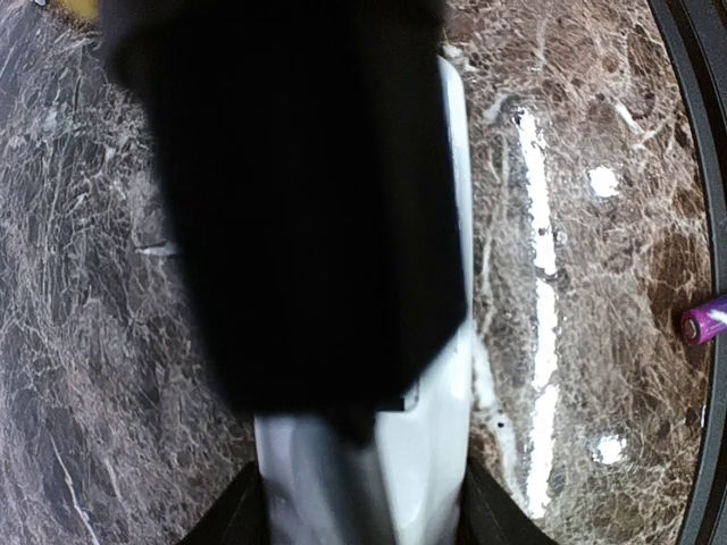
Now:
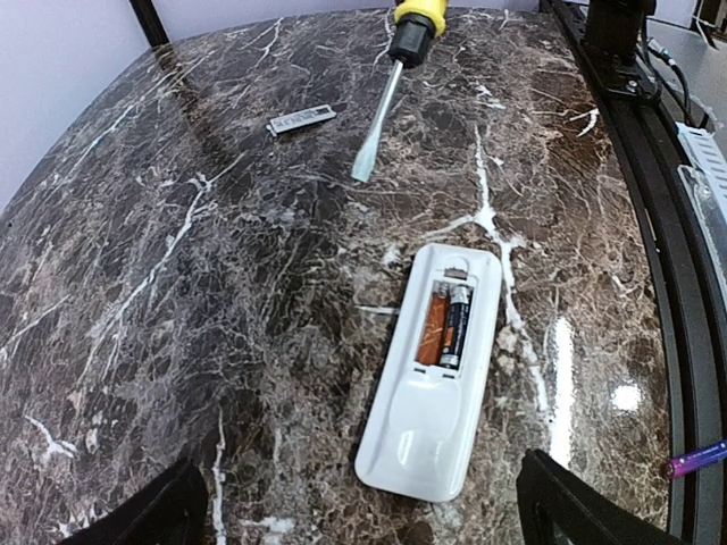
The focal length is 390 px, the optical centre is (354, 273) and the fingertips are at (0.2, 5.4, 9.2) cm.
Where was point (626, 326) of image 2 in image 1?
[648, 212]
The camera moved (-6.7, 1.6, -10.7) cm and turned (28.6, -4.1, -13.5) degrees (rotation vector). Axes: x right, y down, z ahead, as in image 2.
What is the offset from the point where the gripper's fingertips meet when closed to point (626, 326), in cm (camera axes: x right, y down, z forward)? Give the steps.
In image 1: (648, 212)
Lens distortion: large, but it mostly cancels out here
With the camera's turn undone = (648, 212) rotated by (-28.6, 4.1, 13.5) degrees = (710, 503)
Disparity in y = 503 - 326 = 177 px
Pixels from centre = 503 - 273 = 230 px
Depth = (focal length * move down - pixels from centre * move ahead) / disparity = (390 * 1.6 - 230 * (-10.7)) / 177 = (624 - (-2461)) / 177 = 3085 / 177 = 17.4 cm
Right of the camera ≈ 14.7 cm
Down from the camera ≈ 2.8 cm
From the fingertips = (right, down, depth) - fingertips = (14.7, 2.8, 17.4) - (0.2, 5.4, 9.2) = (14.5, -2.6, 8.2) cm
If I closed now, would that point be between the fingertips? no
